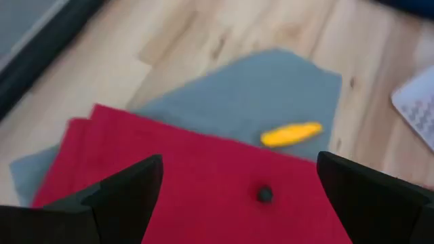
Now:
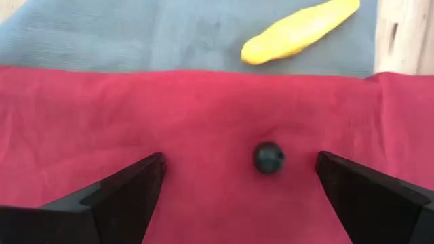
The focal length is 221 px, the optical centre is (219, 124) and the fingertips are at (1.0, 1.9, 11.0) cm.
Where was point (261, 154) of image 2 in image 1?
[262, 191]
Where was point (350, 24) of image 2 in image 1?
[317, 136]
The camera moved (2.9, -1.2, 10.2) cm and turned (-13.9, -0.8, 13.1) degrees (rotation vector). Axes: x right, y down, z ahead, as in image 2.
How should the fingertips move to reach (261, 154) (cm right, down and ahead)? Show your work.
In image 1: (262, 191)
Lens distortion: small
Without the rotation = (262, 191) rotated by (13.9, 0.8, -13.1) degrees = (271, 125)
Parallax in y = 125 - 154 = -29 px
Pixels from centre = 125 - 124 = 1 px
Depth = (focal length * move down - pixels from centre * move ahead) / parallax = (221 * (-1.2) - 1 * 10.2) / (-29) = (-265.2 - 10.2) / (-29) = -275.4 / (-29) = 9.5 cm
Right of the camera = (x - centre x) * depth / focal length = (261 - 219) * 9.5 / 221 = 1.8 cm
Down from the camera = (y - centre y) * depth / focal length = (154 - 124) * 9.5 / 221 = 1.3 cm
Offset = (right, down, depth) - fingertips = (1.8, 1.3, 9.5) - (1.0, 1.9, 11.0) = (0.8, -0.6, -1.5) cm
Would closing now pinch that exact spot? maybe
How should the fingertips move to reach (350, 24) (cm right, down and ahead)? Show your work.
In image 1: (317, 136)
Lens distortion: small
Without the rotation = (317, 136) rotated by (13.9, 0.8, -13.1) degrees = (318, 58)
Parallax in y = 58 - 24 = 34 px
Pixels from centre = 58 - 124 = -66 px
Depth = (focal length * move down - pixels from centre * move ahead) / parallax = (221 * (-1.2) - (-66) * 10.2) / 34 = (-265.2 - (-673.2)) / 34 = 408 / 34 = 12.0 cm
Right of the camera = (x - centre x) * depth / focal length = (350 - 219) * 12.0 / 221 = 7.1 cm
Down from the camera = (y - centre y) * depth / focal length = (24 - 124) * 12.0 / 221 = -5.4 cm
Offset = (right, down, depth) - fingertips = (7.1, -5.4, 12.0) - (1.0, 1.9, 11.0) = (6.1, -7.3, 1.0) cm
Would closing now pinch that exact spot? no
